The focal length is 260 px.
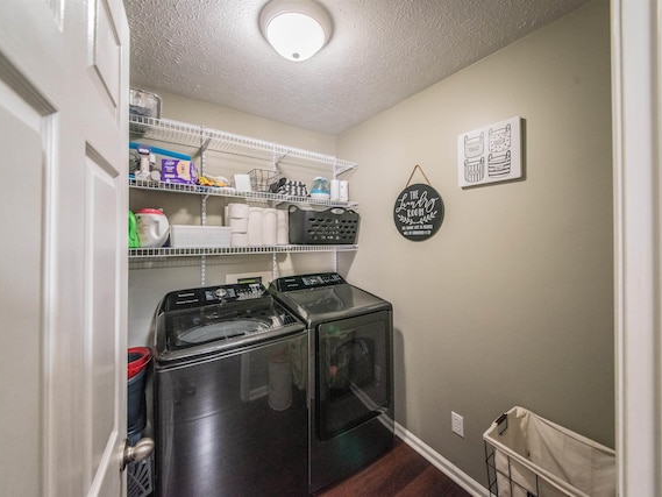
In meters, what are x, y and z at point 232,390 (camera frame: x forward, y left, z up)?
(1.16, 0.46, -0.65)

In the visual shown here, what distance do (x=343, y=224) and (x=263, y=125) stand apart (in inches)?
39.9

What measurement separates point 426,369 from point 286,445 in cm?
97

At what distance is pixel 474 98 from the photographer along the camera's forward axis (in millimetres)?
1479

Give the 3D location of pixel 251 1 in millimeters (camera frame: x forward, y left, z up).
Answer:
(1044, 327, 1008)

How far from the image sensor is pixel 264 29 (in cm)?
116

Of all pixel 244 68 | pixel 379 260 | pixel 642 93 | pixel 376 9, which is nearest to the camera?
pixel 642 93

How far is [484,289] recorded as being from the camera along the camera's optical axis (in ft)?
4.82

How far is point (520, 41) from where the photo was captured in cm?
131

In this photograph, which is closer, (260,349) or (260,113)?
(260,349)

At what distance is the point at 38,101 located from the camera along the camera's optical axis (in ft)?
0.98

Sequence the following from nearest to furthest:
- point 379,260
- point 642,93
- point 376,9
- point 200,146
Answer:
point 642,93 → point 376,9 → point 200,146 → point 379,260

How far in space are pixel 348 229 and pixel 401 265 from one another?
20.1 inches

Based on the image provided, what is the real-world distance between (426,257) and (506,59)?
44.3 inches

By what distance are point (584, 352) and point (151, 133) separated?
2493mm

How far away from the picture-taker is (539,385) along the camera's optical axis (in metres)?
1.28

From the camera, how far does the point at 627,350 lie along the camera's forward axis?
0.44 metres

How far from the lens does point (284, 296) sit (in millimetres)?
1755

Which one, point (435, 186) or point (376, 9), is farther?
point (435, 186)

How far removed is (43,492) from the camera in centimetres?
30

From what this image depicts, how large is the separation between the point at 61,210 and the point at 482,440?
2002mm

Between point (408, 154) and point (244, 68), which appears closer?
point (244, 68)

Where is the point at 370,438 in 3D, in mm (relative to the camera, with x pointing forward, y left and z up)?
(1659, -246, -1210)
